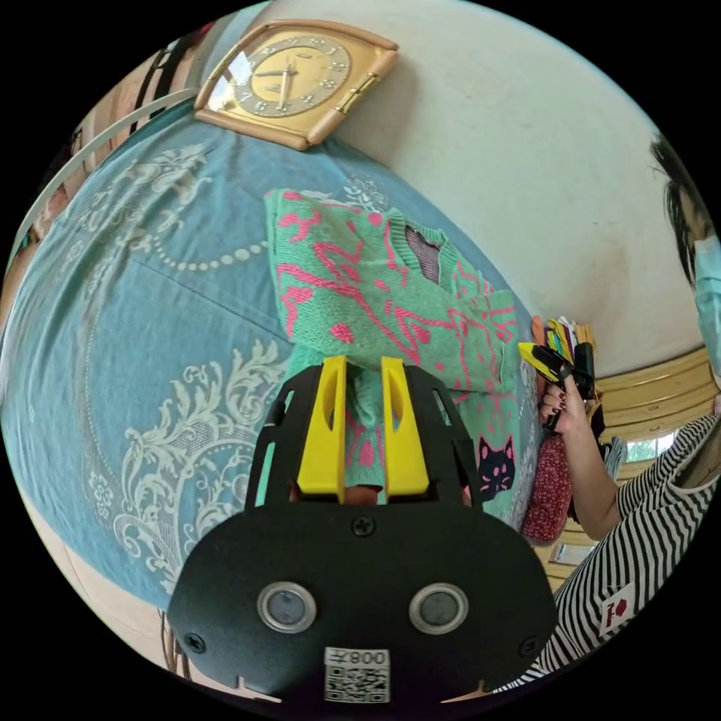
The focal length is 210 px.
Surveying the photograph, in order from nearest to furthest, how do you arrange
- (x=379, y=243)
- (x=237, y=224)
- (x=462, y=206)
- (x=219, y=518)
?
(x=219, y=518) → (x=237, y=224) → (x=379, y=243) → (x=462, y=206)

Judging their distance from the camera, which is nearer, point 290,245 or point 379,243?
point 290,245

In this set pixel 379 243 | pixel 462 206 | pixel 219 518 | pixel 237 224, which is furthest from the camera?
pixel 462 206

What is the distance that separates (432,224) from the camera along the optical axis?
1.994ft

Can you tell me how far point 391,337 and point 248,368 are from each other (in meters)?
0.240

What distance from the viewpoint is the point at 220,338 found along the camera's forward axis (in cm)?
27.2

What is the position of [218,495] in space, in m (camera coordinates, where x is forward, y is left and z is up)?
(0.227, 0.210, -0.185)

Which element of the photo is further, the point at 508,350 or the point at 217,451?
the point at 508,350

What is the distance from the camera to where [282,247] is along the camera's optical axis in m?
0.283

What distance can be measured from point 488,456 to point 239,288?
2.326 feet

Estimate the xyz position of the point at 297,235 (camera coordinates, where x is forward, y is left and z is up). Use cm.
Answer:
(28.3, 10.3, 20.5)

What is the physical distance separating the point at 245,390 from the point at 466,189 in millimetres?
938

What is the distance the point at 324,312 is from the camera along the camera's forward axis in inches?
11.82

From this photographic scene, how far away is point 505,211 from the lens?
1.892 ft

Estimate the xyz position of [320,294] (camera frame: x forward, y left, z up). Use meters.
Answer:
(0.298, 0.063, 0.107)

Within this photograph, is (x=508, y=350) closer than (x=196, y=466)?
No

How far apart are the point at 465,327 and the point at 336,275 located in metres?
0.327

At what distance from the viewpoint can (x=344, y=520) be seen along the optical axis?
0.049 metres

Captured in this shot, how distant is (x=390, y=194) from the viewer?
1.750ft

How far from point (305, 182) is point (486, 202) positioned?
2.198 feet

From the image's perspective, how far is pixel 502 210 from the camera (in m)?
0.578

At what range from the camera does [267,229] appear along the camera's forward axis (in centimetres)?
33.2

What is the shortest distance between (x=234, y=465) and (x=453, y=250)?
0.742m
